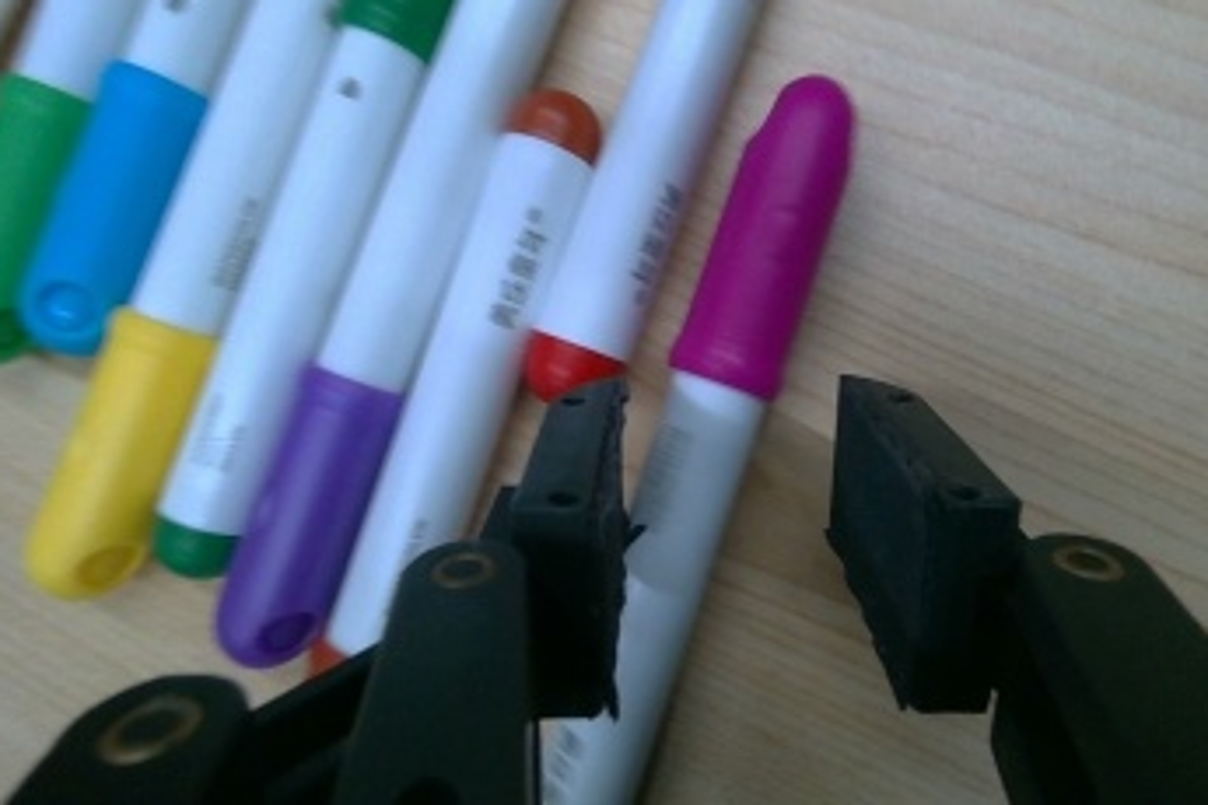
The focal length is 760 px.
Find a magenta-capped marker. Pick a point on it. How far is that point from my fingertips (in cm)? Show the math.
Where the fingertips would meet: pixel (727, 429), depth ~ 11.2 cm
Magenta-capped marker: pixel (733, 344), depth ~ 10.7 cm
Forward = object depth - fingertip depth = 10.7 - 11.2 = -0.5 cm
Right of the fingertips ~ 0.0 cm
Down from the fingertips ~ -1.2 cm
Distance = sqrt(forward**2 + right**2 + down**2) = sqrt((-0.5)**2 + 0.0**2 + (-1.2)**2) = 1.3 cm
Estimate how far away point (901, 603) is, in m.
0.07
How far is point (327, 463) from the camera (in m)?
0.12
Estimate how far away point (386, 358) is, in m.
0.12
